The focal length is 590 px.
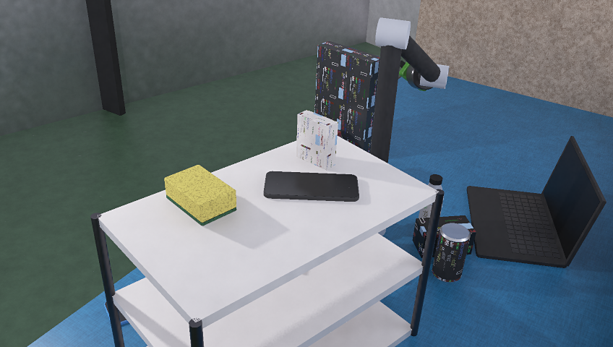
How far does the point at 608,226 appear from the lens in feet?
5.027

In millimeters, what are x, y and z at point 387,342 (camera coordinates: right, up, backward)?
(157, -327, -1148)

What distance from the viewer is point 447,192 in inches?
64.62

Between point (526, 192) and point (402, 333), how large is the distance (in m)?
0.678

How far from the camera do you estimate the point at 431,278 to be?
1335 millimetres

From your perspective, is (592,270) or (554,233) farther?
(554,233)

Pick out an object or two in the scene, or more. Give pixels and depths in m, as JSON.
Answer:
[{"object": "phone", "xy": [311, 186], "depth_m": 0.998}, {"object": "laptop", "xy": [538, 215], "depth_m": 1.541}, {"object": "can", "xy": [450, 252], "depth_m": 1.279}, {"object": "sponge", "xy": [200, 194], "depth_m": 0.909}]

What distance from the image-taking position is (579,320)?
4.070 ft

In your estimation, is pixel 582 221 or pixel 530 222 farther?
pixel 530 222

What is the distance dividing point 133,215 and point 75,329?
1.283 ft

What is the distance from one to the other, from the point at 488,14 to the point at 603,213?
3.029 ft

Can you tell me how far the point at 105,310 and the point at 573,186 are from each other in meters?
1.110

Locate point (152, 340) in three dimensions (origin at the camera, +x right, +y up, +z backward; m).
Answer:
(-0.239, -0.259, -0.921)

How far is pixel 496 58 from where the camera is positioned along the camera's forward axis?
223.7 centimetres

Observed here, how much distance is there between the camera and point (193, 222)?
3.001 ft

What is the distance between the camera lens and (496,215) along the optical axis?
5.033 feet

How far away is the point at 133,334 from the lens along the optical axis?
1.163m
